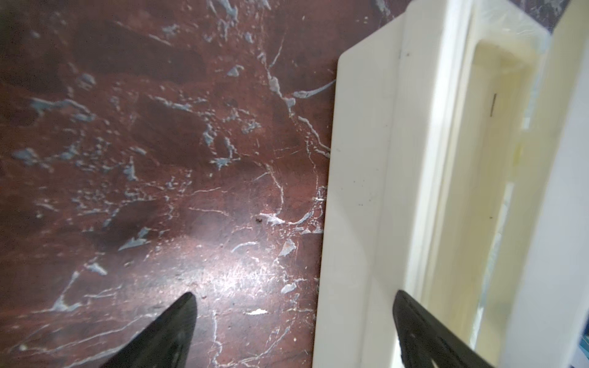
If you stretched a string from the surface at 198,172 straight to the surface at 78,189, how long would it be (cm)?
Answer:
5.3 cm
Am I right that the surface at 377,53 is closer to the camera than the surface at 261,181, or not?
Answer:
yes
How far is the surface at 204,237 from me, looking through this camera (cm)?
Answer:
12.8 cm
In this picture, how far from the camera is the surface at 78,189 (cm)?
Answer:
10.0 cm
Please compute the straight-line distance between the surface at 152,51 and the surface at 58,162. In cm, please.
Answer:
6.5 cm
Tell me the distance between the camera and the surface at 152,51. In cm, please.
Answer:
10.2 cm
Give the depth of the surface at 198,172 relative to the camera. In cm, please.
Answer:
12.0 cm
